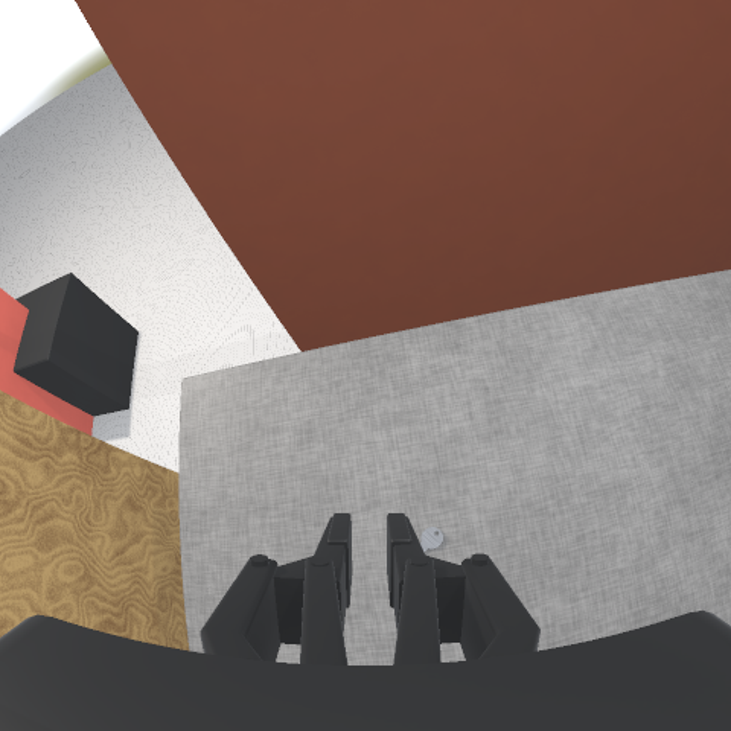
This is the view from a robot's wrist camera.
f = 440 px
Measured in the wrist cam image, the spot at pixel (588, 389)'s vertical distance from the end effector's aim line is 4.1 cm up.
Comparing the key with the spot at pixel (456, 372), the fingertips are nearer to the key.
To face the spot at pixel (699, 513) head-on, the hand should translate 29.7 cm right and 7.2 cm down.
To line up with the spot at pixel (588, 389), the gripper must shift right.
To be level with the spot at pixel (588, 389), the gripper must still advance 22.9 cm.
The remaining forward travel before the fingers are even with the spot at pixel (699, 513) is 15.8 cm.
